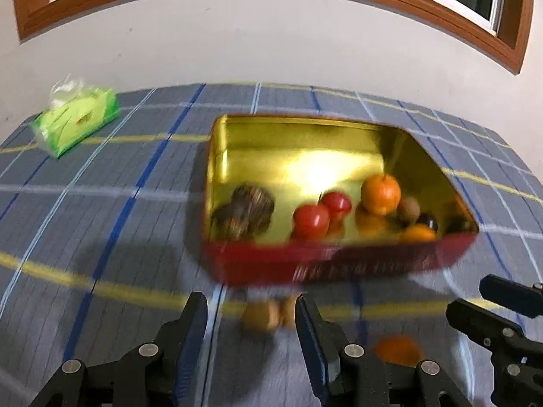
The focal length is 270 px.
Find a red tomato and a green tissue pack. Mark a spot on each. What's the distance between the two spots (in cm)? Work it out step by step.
Red tomato: pixel (311, 217), depth ≈ 20.6 cm
Green tissue pack: pixel (79, 108), depth ≈ 30.4 cm
Gap in the image plane ≈ 34.6 cm
Depth gap = 30.4 - 20.6 = 9.8 cm
Straight-line distance = sqrt(gap in the image plane^2 + depth gap^2) = sqrt(34.6^2 + 9.8^2) = 36.0 cm
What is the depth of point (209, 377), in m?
0.150
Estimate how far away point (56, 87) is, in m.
0.269
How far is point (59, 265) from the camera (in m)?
0.197
